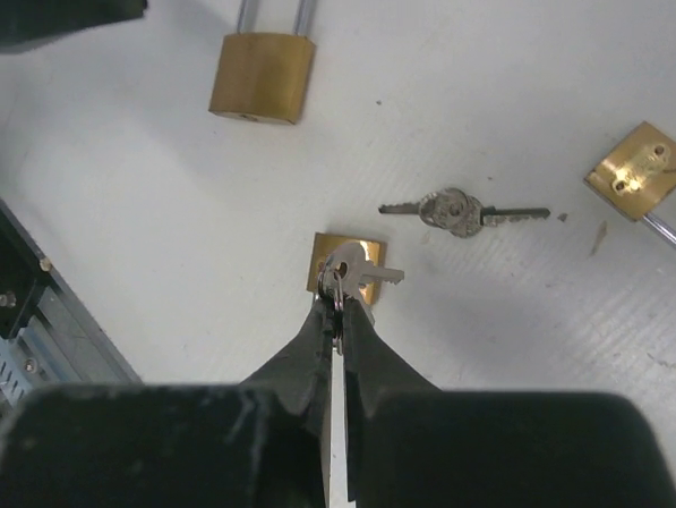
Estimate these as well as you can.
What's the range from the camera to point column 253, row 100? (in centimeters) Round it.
The camera is 24 cm from point column 253, row 100.
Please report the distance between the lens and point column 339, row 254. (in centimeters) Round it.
Its depth is about 14 cm.
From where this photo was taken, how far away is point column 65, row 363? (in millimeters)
Close to 325 mm.
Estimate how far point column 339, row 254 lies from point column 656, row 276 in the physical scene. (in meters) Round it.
Roughly 0.13 m.
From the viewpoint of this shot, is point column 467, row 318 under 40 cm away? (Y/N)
Y.
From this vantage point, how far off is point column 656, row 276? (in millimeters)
The depth is 171 mm.
